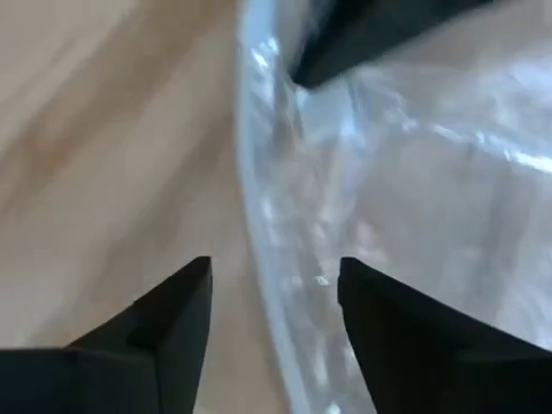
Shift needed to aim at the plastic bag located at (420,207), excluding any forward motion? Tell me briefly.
5.7 centimeters right and 0.6 centimeters up.
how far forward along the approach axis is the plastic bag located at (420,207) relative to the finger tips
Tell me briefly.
Around 3.6 centimeters to go.
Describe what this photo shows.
A clear plastic bag or sheet lies on a light brown surface with a wood-like grain. Two black gripper fingers reach in from the bottom, on either side of the plastic's edge. Another dark object pokes in at the top, and the picture is rather blurry.
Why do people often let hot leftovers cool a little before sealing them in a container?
Letting some steam escape first means less moisture collects inside and makes the food soggy.
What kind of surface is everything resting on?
It is a light brown surface that looks like wood, with a visible grain.
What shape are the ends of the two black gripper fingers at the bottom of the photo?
Tapered, with blunt tips
